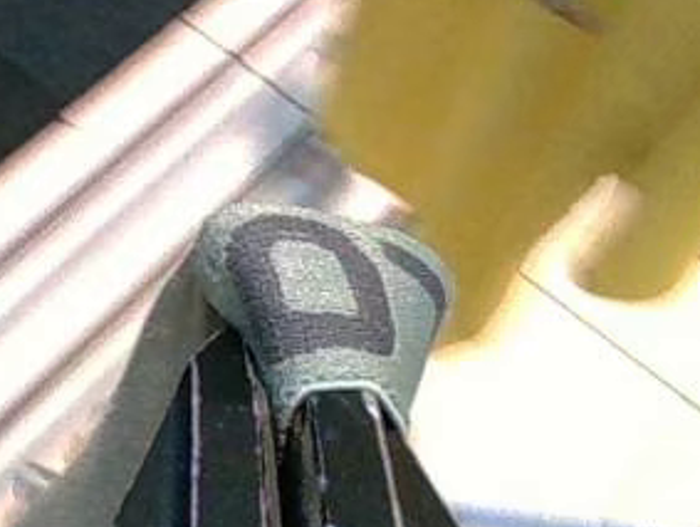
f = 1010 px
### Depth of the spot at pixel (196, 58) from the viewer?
42.1 in

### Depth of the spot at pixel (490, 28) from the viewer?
24.8 in

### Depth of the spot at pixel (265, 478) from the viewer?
3.3 in

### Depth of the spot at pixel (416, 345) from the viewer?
4.0 in

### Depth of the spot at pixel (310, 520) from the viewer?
3.2 in

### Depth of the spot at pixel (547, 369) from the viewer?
38.7 in

